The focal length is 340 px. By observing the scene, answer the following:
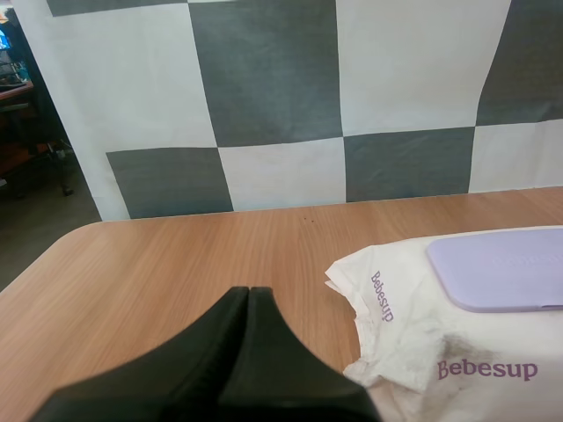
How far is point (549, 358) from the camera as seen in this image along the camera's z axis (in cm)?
17.0

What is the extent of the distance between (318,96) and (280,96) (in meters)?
0.043

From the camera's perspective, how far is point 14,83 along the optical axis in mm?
2017

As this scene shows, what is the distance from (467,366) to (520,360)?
0.026 metres

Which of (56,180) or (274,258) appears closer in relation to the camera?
(274,258)

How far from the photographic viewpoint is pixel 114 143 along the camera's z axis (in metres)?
0.432

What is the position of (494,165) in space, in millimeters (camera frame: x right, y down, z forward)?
(253, -55, 415)

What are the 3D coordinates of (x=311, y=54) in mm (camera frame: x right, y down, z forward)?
(26, -167, 364)

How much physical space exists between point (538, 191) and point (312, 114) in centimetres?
29.7

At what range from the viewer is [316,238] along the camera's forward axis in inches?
15.56

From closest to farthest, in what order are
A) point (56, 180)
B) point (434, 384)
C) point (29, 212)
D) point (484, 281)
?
point (434, 384) < point (484, 281) < point (29, 212) < point (56, 180)

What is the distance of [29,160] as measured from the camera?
7.017 feet

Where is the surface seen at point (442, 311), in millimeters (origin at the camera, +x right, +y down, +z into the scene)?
(86, 57, 190)

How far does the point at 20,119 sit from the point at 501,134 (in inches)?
93.28

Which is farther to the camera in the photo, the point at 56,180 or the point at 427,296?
the point at 56,180

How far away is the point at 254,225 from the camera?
432 mm

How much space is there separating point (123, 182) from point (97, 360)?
252 millimetres

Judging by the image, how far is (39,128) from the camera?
204.8 cm

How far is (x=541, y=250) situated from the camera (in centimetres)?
21.8

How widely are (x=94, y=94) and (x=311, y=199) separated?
29.2 centimetres

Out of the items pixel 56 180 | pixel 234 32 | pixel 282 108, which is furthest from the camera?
pixel 56 180

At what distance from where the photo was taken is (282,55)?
14.45 inches

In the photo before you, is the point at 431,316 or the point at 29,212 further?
the point at 29,212
